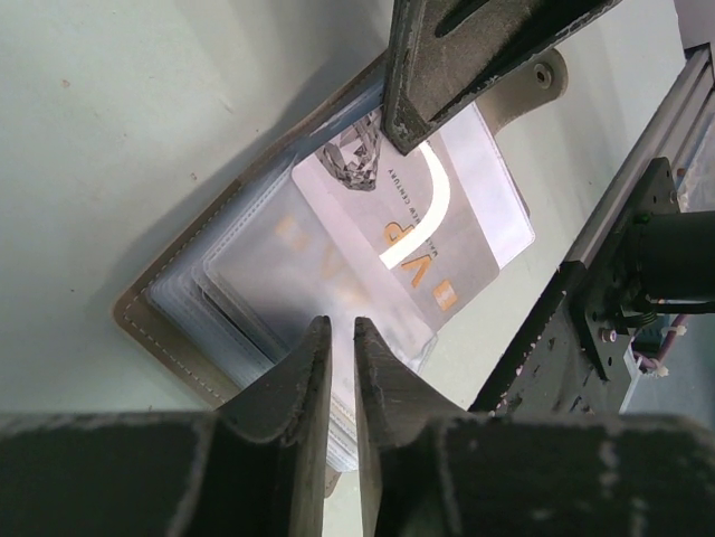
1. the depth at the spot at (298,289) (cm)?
14.9 centimeters
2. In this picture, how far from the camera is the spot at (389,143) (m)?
0.165 meters
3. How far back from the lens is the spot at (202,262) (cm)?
13.0 centimeters
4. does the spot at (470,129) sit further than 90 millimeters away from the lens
Yes
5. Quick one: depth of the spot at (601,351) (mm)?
317 millimeters
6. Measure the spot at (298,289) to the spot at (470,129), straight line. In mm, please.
91 millimeters
